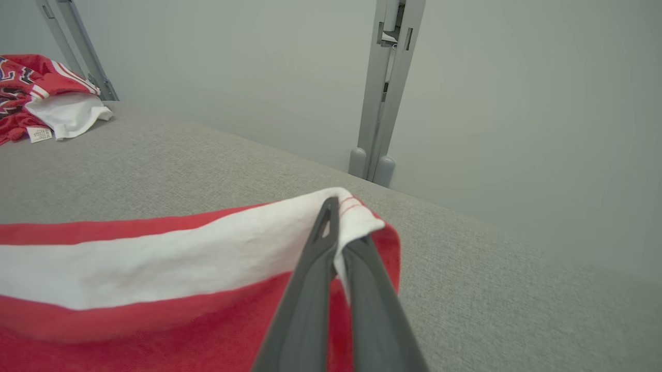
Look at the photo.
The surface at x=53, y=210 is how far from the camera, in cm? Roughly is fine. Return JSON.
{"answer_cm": 25}

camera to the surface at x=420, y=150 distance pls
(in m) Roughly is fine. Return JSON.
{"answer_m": 0.55}

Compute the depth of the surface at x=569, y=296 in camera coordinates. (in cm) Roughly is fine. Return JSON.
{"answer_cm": 22}

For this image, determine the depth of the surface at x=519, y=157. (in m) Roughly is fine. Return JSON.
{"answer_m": 0.47}

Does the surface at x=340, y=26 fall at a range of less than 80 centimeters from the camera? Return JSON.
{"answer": true}

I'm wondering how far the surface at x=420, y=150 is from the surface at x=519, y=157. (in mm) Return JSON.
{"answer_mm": 181}

